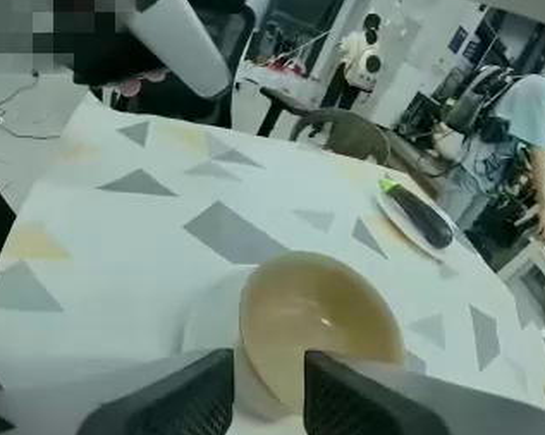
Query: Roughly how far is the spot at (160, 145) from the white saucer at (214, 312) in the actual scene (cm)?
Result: 23.6 centimeters.
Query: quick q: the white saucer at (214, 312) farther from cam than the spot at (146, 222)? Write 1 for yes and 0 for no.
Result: 0
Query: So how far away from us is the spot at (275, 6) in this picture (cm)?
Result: 299.5 centimeters.
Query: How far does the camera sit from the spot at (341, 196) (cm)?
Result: 39.8 centimeters.
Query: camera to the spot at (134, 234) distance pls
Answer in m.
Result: 0.205 meters.
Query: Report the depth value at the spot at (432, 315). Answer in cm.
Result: 27.3 centimeters.
